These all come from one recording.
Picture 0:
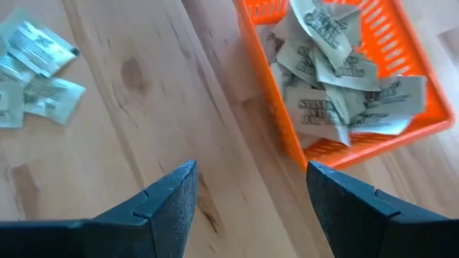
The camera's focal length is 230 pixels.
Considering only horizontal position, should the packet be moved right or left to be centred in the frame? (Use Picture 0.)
Right
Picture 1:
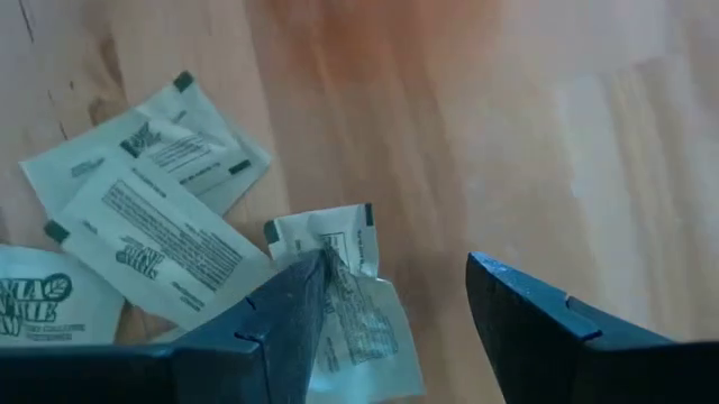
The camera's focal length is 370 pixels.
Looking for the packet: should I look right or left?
Left
